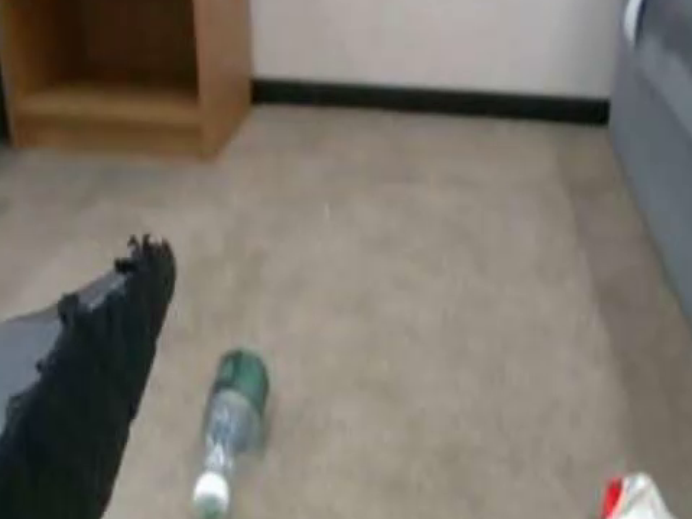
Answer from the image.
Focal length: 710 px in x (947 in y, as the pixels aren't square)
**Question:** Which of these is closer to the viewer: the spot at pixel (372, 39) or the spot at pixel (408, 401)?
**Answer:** The spot at pixel (408, 401)

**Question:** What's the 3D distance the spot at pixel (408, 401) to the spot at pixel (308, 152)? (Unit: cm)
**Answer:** 67.2cm

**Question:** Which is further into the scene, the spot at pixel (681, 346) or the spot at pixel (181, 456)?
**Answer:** The spot at pixel (681, 346)

